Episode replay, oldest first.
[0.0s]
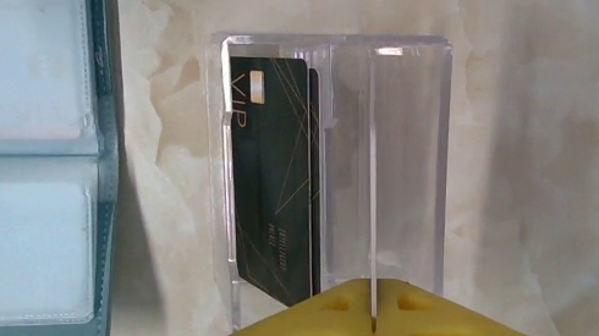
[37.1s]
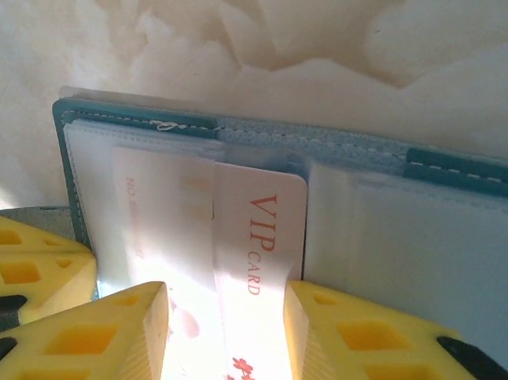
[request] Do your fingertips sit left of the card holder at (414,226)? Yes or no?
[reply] yes
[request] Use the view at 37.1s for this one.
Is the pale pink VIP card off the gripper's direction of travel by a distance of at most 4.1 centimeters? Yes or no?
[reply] yes
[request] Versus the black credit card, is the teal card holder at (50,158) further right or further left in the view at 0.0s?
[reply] left
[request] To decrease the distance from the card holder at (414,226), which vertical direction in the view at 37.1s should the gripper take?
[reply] up
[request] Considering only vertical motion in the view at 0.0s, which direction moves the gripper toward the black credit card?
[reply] up
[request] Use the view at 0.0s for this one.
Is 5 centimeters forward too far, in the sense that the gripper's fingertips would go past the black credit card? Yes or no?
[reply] no
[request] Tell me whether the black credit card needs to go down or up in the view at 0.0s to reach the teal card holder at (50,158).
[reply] down
